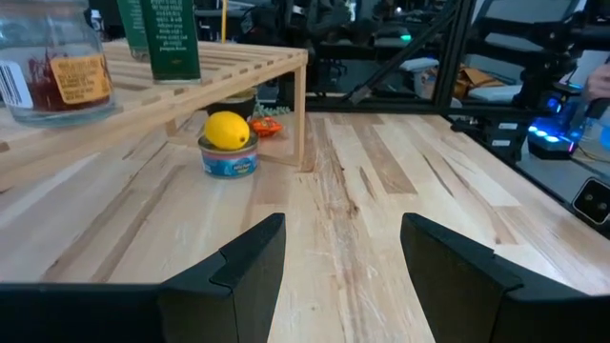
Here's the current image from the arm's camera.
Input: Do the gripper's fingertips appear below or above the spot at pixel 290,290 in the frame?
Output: above
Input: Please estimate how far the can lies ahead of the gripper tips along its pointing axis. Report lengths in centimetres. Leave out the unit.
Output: 30.7
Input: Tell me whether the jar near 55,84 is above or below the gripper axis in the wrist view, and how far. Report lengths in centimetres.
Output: 4.7 up
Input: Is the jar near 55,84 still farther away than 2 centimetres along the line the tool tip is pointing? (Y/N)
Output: Y
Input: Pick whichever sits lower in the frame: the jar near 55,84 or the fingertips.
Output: the fingertips
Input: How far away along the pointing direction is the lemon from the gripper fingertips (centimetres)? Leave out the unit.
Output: 30.4
